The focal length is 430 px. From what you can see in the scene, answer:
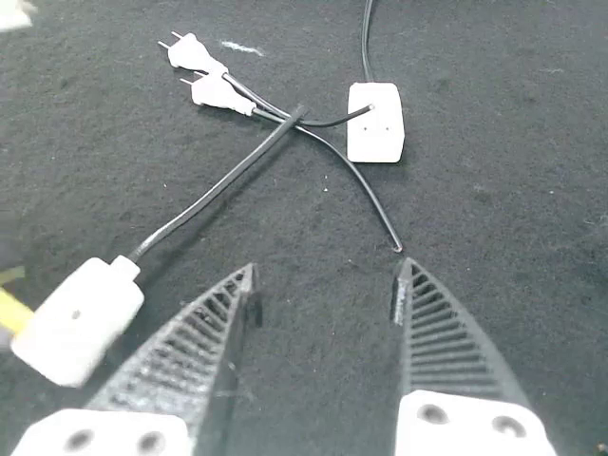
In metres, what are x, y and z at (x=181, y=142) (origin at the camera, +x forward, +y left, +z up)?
(0.259, 0.070, 0.048)

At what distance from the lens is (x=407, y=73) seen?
0.28m

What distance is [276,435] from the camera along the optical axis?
6.94 inches

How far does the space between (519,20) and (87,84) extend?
0.30 m

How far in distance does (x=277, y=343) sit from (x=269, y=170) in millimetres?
98

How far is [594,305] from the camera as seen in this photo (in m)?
0.20

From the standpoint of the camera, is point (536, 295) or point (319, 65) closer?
point (536, 295)

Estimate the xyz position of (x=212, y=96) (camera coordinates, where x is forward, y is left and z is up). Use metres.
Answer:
(0.266, 0.053, 0.078)

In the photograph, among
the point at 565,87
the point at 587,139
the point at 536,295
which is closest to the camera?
the point at 536,295

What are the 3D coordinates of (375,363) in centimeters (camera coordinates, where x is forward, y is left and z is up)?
(18.9, -3.4, -6.2)

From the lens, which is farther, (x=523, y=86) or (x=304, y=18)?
(x=304, y=18)

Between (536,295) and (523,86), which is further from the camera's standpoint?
(523,86)

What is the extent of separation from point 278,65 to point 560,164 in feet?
0.60

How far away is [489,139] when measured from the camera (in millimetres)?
253

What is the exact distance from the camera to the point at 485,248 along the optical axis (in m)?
0.22

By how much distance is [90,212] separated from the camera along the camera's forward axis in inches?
9.24

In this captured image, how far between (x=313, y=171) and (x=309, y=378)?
112mm

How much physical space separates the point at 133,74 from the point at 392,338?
23.7cm

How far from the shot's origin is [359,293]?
206 mm

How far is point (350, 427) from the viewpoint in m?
0.18

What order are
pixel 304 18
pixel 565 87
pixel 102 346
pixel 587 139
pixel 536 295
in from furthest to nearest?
1. pixel 304 18
2. pixel 565 87
3. pixel 587 139
4. pixel 536 295
5. pixel 102 346

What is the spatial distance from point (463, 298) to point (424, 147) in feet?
0.30

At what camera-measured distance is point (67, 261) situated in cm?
22.0
